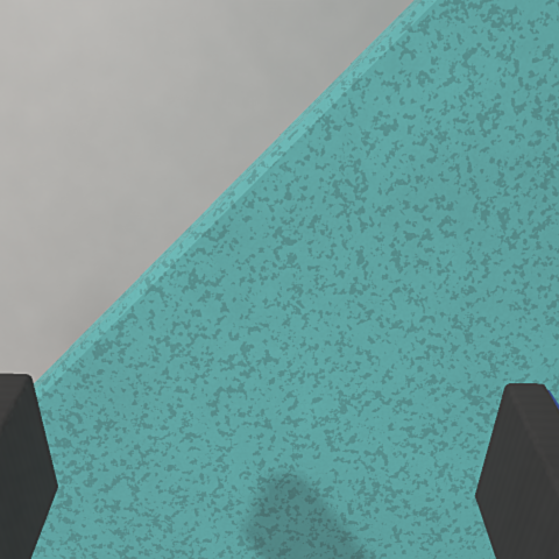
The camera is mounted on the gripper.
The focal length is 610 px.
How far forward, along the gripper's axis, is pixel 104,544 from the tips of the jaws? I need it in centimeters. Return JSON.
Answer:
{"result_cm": 2.5}
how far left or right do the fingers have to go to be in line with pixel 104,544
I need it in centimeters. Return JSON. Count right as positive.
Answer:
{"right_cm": -4.1}
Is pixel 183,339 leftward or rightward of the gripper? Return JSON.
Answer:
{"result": "left"}
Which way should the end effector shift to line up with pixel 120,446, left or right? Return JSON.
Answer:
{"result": "left"}
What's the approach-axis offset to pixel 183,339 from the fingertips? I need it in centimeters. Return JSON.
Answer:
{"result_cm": 4.2}
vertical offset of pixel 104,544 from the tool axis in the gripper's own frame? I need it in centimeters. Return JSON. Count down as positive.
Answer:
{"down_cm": 6.3}
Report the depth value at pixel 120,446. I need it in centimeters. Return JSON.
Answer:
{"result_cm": 14.8}
